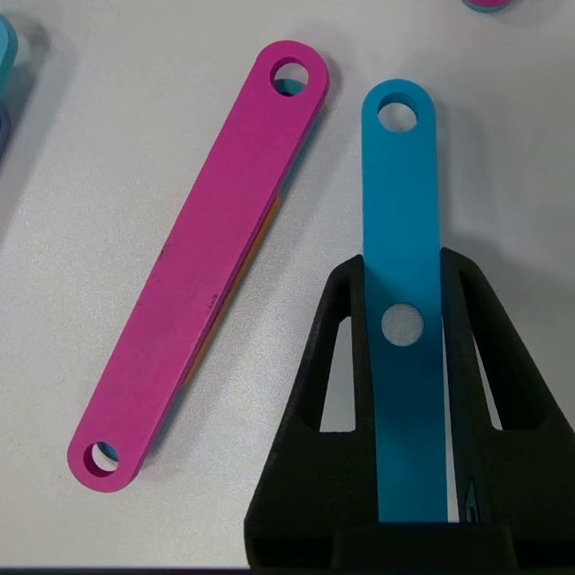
Query: Width of the pink strip @ <271, 118> please. Give it in centimetres. Tell me briefly.
Result: The pink strip @ <271, 118>: about 2.1cm.
Query: Estimate the distance between the camera and the pink strip @ <271, 118>. Give it in centimetres. Tell me briefly.
Result: 13.2cm, roughly.
Query: What is the longest measurement of the pink strip @ <271, 118>? Give it in centimetres. Tell me briefly.
Result: Best guess, 13.0cm.
